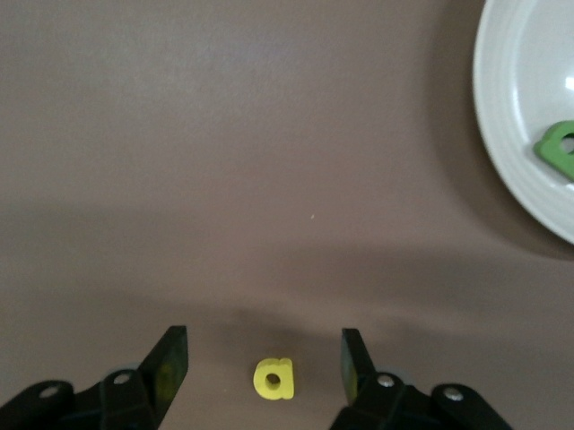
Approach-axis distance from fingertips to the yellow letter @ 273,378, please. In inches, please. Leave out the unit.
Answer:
2
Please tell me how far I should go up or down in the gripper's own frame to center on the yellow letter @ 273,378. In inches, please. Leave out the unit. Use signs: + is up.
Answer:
-2
